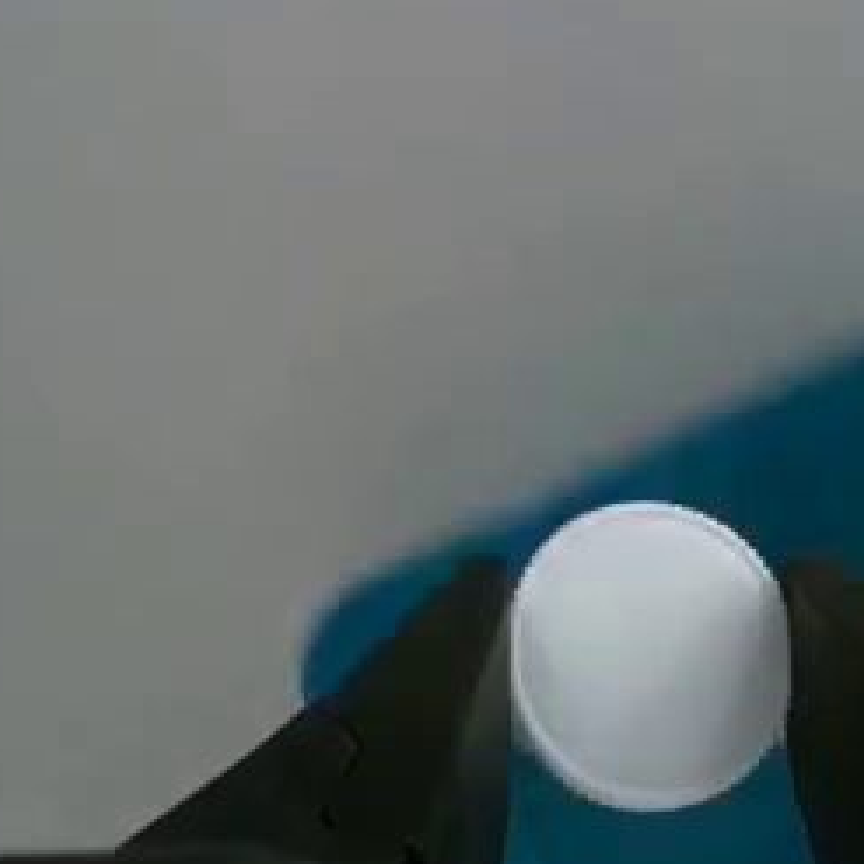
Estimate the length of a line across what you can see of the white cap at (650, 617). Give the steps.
Real span ≈ 2.6 cm
Opposite edges: (650, 505), (650, 809)
Apparent span = 809 − 505 = 304 px
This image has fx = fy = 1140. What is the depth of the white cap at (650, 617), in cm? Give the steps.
Distance from the camera = focal length × real span ÷ apparent span = 1140 × 2.6 ÷ 304 = 9.8 cm
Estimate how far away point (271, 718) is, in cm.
27.0
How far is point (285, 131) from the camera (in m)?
0.275
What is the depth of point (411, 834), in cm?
6.1
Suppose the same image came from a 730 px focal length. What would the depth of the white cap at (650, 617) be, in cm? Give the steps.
Distance from the camera = focal length × real span ÷ apparent span = 730 × 2.6 ÷ 304 = 6.2 cm
